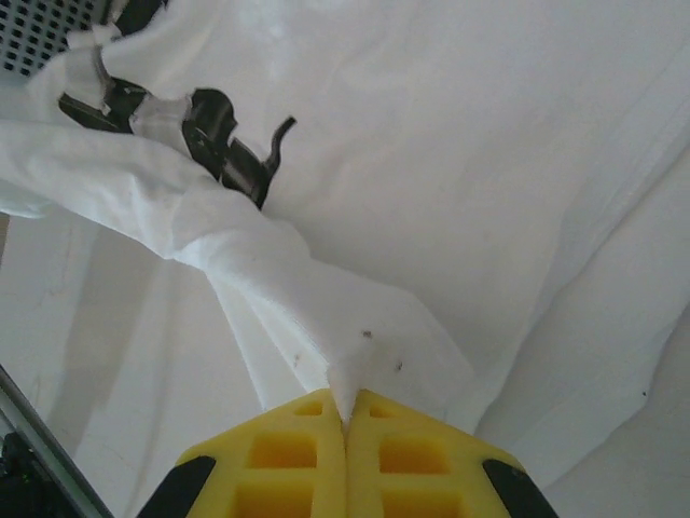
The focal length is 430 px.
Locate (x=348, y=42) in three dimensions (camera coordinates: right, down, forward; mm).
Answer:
(4, -132, 258)

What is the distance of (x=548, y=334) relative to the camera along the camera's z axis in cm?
18.4

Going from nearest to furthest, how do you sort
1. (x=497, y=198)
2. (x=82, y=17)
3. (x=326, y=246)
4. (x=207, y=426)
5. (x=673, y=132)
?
(x=673, y=132) → (x=497, y=198) → (x=326, y=246) → (x=207, y=426) → (x=82, y=17)

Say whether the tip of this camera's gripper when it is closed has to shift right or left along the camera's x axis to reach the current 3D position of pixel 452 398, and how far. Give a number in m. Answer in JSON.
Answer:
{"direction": "right", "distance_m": 0.049}

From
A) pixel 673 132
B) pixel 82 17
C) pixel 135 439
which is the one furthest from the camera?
pixel 82 17

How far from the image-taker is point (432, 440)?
0.071 metres

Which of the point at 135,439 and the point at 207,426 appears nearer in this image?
the point at 207,426

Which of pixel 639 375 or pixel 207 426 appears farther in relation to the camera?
pixel 207 426

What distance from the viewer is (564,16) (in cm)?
18.9

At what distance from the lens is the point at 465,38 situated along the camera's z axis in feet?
0.705

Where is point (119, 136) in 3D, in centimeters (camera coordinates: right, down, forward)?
(-16.6, -9.1, 31.1)

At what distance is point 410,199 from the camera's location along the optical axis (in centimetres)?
22.7

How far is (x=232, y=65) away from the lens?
0.300 metres

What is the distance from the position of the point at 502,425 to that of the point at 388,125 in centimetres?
16.4

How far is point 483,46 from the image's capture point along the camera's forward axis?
0.209m

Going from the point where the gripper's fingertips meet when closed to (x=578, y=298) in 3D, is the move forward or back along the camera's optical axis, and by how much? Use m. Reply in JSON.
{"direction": "forward", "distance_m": 0.084}

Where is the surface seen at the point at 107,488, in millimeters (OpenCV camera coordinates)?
(-219, 213, 390)

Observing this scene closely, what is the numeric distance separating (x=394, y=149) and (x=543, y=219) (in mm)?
88

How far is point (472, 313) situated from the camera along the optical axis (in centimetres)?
20.4

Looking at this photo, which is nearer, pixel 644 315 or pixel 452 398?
pixel 644 315

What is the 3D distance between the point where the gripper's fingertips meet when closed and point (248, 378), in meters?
0.210

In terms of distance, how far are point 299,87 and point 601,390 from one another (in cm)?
23.9

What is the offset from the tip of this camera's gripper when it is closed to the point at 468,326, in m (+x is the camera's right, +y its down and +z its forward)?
(0.059, -0.001, 0.110)

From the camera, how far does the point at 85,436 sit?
41.9cm

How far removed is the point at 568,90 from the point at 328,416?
18.1 cm

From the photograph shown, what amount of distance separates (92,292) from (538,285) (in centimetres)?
42.1

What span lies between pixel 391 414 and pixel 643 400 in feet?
0.457
